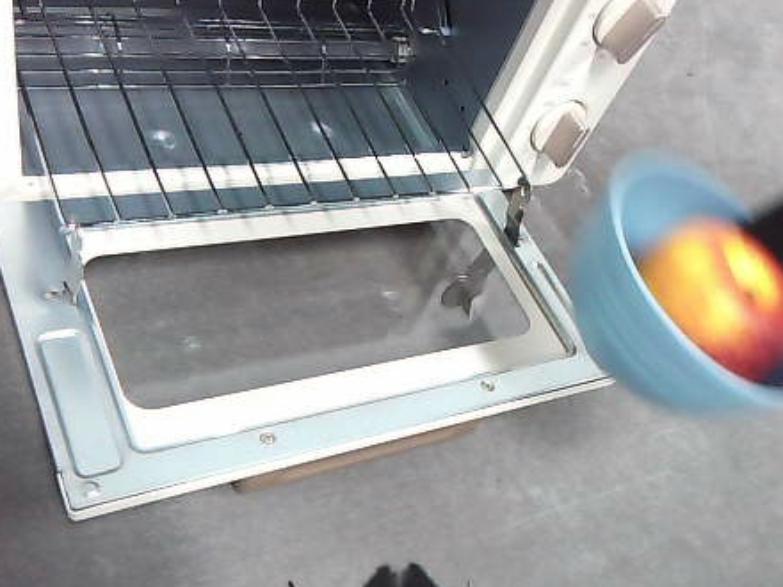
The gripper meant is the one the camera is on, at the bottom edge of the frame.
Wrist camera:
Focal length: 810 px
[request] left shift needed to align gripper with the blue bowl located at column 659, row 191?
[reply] no
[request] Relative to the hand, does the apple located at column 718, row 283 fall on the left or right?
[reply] right
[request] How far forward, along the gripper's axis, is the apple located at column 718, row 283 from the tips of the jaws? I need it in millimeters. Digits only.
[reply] 258
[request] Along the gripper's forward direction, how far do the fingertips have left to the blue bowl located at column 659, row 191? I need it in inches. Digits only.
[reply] 12.0
